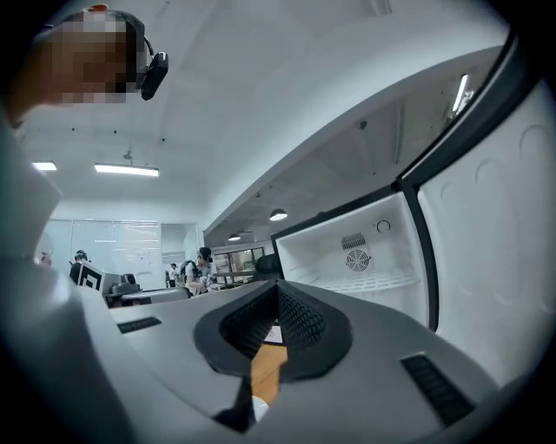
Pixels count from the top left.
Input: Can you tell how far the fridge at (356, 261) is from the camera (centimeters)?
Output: About 42.7 centimeters
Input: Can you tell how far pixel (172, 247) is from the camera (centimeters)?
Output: About 276.4 centimeters
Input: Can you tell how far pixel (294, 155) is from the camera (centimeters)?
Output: About 140.4 centimeters
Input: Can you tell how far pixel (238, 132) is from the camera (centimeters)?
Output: About 219.5 centimeters
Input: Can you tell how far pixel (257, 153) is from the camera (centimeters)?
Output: About 176.0 centimeters
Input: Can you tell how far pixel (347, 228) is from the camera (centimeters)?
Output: About 44.8 centimeters
